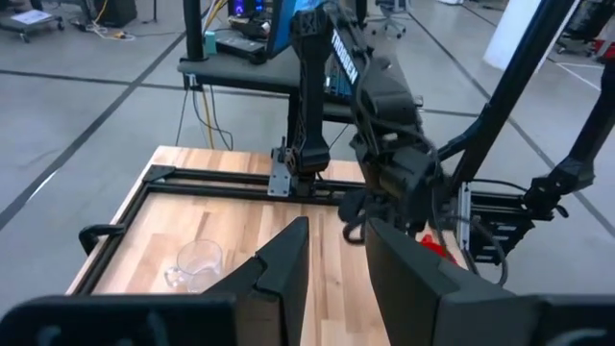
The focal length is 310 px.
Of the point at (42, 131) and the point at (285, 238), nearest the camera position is the point at (285, 238).
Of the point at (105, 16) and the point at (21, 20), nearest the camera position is the point at (21, 20).
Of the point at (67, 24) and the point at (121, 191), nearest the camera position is the point at (121, 191).
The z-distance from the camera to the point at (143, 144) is 215 centimetres.
